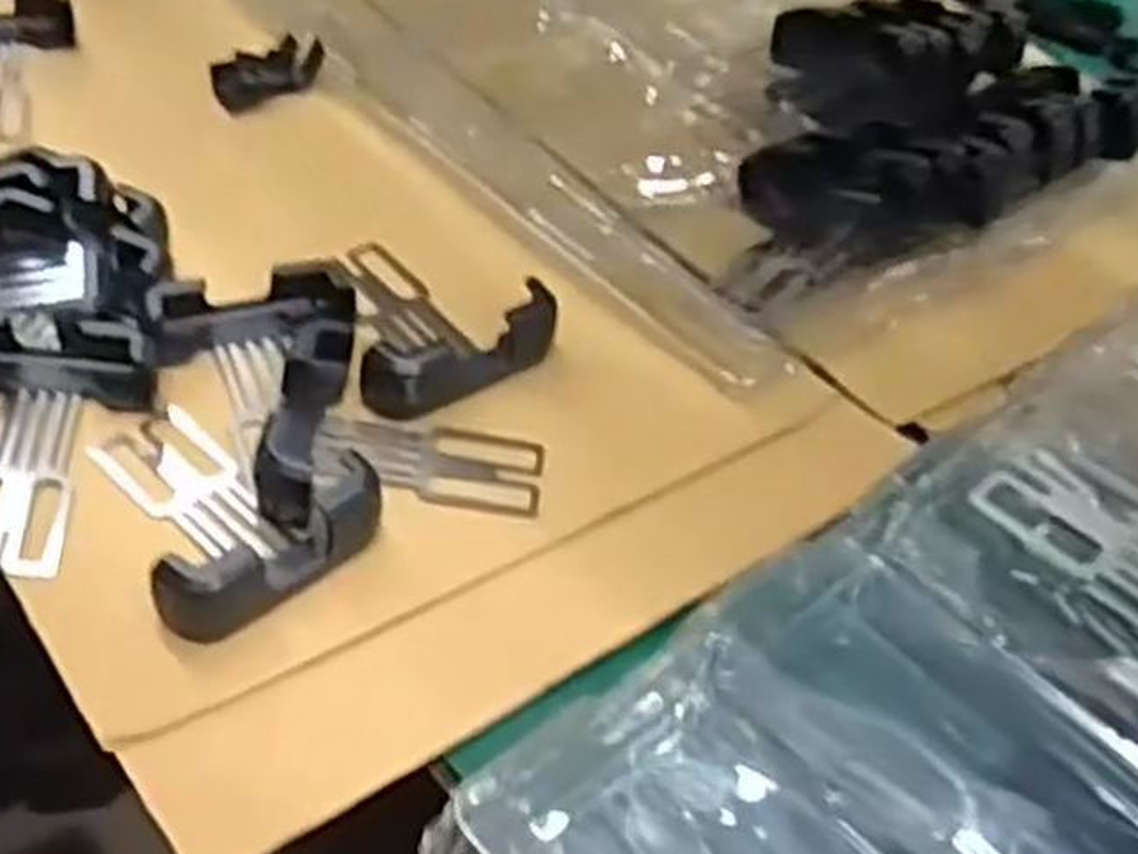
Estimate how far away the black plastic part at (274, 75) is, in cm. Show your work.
Edge pixels: (212, 93), (325, 52)
Real span ≈ 6.8 cm
Span in the image = √((325 − 212)² + (93 − 52)²) = 120 px
Focal length ≈ 1250 px
Distance from the camera = focal length × real span ÷ span in the image = 1250 × 6.8 ÷ 120 = 70.8 cm
